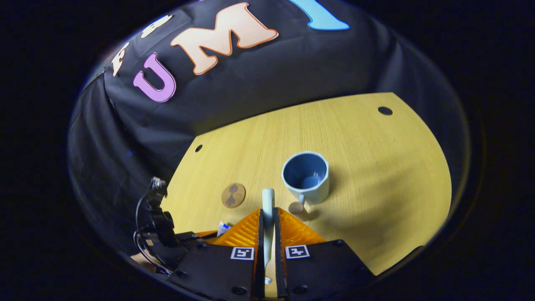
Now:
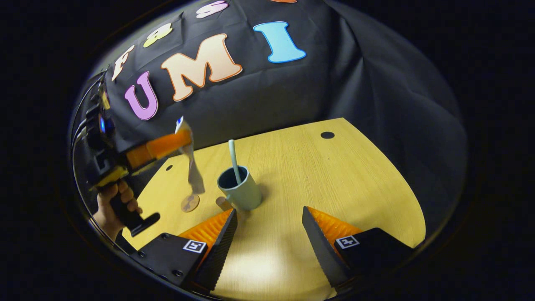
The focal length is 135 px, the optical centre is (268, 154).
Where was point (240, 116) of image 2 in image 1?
[281, 84]
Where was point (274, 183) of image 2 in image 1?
[341, 168]
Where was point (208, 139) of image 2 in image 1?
[243, 111]
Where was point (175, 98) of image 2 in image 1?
[196, 71]
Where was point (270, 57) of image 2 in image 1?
[310, 24]
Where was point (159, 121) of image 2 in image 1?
[180, 99]
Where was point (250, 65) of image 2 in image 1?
[288, 30]
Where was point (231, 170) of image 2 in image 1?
[298, 157]
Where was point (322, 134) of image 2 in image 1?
[379, 109]
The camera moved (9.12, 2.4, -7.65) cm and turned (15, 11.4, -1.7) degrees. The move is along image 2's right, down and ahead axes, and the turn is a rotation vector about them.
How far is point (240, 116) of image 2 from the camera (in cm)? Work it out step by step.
In image 1: (281, 84)
Lens distortion: too large to triangulate
Depth ≈ 60.3 cm
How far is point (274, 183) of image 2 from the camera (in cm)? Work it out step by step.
In image 1: (341, 168)
Lens distortion: too large to triangulate
Depth ≈ 35.0 cm
